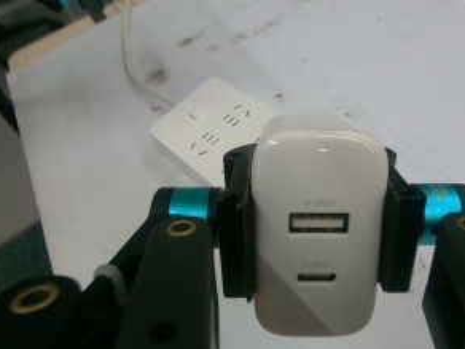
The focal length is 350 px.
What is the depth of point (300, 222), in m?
0.090
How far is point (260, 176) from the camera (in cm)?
8.7
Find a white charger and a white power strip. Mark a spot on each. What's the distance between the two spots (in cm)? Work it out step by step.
White charger: at (319, 166), depth ≈ 8.5 cm
White power strip: at (215, 121), depth ≈ 30.9 cm
Difference across the image ≈ 8.6 cm
Depth difference = 30.9 − 8.5 = 22.4 cm
Total distance = √(difference across the image² + depth difference²) = √(8.6² + 22.4²) = 24.0 cm
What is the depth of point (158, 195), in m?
0.093
